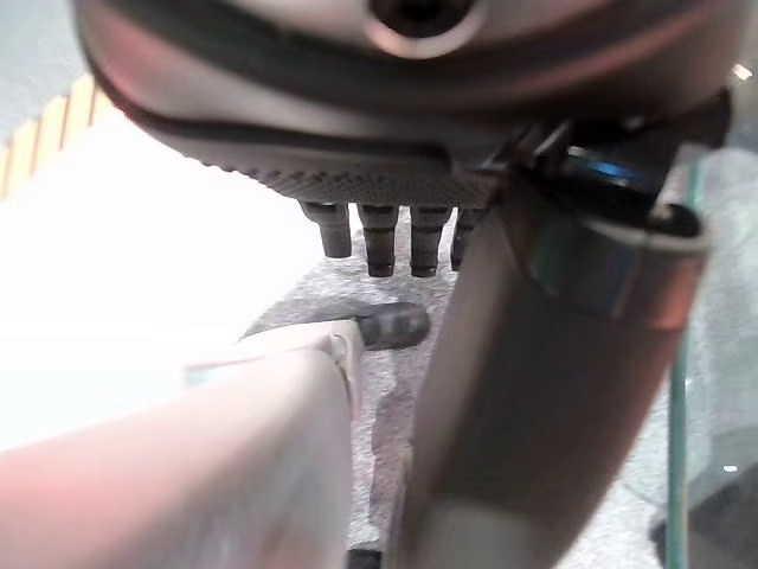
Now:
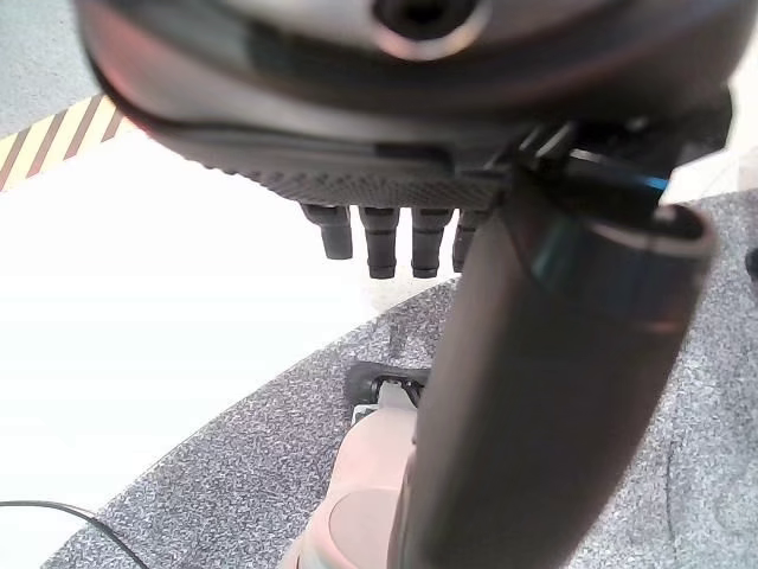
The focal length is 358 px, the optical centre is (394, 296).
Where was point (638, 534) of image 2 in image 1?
hidden
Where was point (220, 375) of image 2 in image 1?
[153, 383]
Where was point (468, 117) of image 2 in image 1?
on the gripper
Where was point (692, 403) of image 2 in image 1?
hidden
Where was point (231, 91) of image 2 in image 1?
on the gripper
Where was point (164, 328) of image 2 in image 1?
[93, 356]
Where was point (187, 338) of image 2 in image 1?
[116, 359]
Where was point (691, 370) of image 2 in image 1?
hidden
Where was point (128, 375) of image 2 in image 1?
[74, 404]
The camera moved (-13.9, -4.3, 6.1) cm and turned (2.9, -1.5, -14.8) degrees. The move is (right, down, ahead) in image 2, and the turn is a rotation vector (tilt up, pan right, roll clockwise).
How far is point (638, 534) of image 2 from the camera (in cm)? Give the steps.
Match in image 1: hidden, so can't triangulate
Estimated depth ≈ 45.9 cm
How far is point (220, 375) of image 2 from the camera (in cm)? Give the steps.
Match in image 1: (153, 383)
Lens distortion: small
With the camera's turn undone = (153, 383) rotated by (-2.9, 1.5, 14.8) degrees = (148, 337)
Shift in x = 148 − 220 = -72 px
Pixels from centre = 148 − 394 = -246 px
Depth = (focal length × move right − pixels from centre × move ahead) / shift = (358 × (-13.9) − (-246) × 6.1) / (-72) = (-4976.2 − (-1500.6)) / (-72) = -3475.6 / (-72) = 48.3 cm
